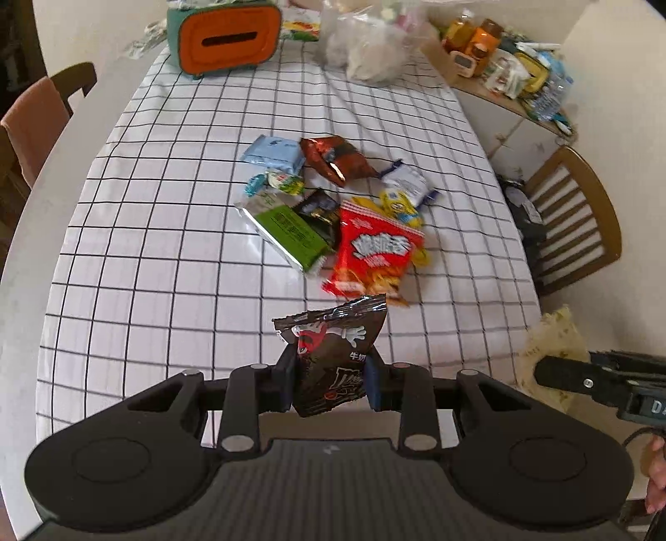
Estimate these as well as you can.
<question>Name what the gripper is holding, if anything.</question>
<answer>A dark brown snack packet.</answer>
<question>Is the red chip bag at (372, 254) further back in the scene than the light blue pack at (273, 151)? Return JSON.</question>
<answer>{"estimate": false}</answer>
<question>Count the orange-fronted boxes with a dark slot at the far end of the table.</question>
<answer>There is one orange-fronted box with a dark slot.</answer>
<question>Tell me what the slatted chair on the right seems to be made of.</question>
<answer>The slatted chair seems to be made of wood.</answer>
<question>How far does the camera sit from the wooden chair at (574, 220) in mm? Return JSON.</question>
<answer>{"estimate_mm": 832}</answer>
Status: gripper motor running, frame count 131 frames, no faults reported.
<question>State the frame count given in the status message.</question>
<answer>131 frames</answer>
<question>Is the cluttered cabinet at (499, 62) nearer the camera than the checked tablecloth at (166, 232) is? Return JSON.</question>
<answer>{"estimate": false}</answer>
